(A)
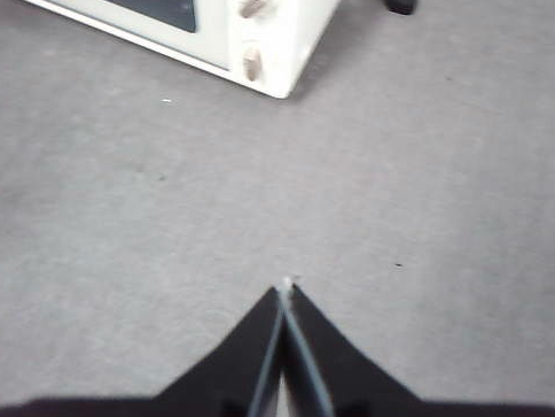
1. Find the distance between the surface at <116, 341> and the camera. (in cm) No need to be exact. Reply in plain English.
45 cm, roughly.
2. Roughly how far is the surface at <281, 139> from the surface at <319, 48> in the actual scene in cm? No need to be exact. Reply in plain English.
Estimated: 14 cm.
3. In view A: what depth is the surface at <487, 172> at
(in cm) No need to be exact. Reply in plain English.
55 cm, roughly.
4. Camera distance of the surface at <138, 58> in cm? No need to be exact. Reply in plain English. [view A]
Roughly 58 cm.
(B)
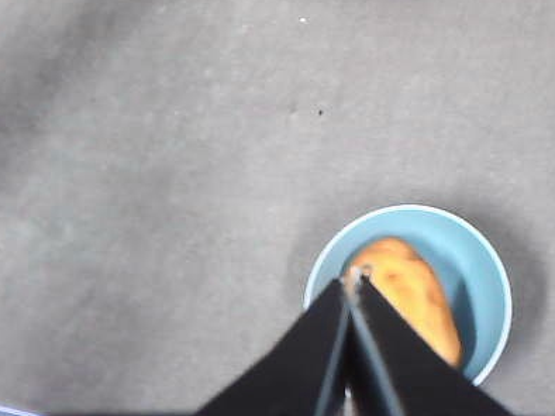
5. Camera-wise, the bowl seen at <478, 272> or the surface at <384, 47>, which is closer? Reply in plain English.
The bowl seen at <478, 272> is nearer the lens.
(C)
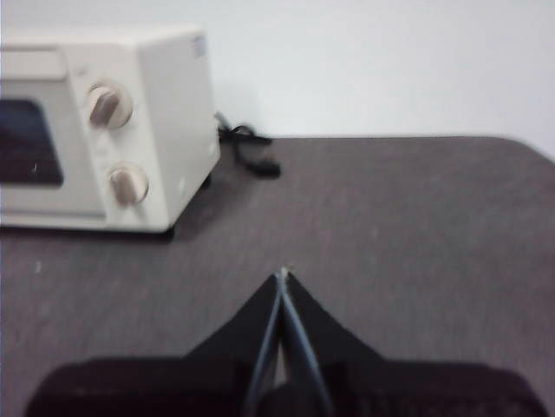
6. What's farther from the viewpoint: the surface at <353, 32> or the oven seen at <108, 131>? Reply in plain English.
The surface at <353, 32> sits farther back.
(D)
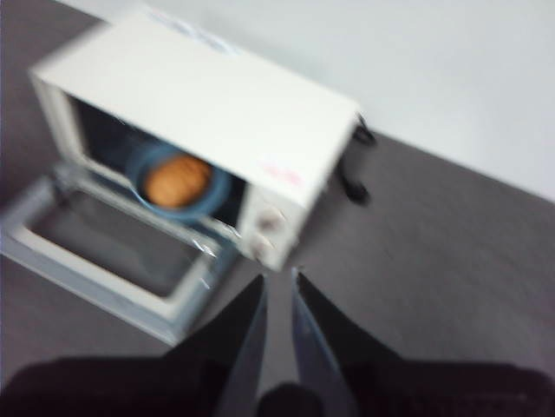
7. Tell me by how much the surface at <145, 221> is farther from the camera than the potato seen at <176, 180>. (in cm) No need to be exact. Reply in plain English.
11 cm behind.
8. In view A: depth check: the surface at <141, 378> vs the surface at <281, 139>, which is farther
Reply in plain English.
It would be the surface at <281, 139>.
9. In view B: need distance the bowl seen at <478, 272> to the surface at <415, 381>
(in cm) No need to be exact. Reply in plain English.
About 31 cm apart.
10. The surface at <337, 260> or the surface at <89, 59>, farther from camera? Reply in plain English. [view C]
The surface at <337, 260> is farther.
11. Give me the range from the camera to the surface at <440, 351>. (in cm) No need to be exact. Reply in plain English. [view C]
29 cm, roughly.
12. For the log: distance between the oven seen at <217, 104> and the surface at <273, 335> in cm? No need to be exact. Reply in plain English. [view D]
~32 cm
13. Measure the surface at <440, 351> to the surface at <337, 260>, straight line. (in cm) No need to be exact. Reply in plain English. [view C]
roughly 13 cm
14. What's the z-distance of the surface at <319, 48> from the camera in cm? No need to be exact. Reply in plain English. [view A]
Roughly 61 cm from the viewpoint.
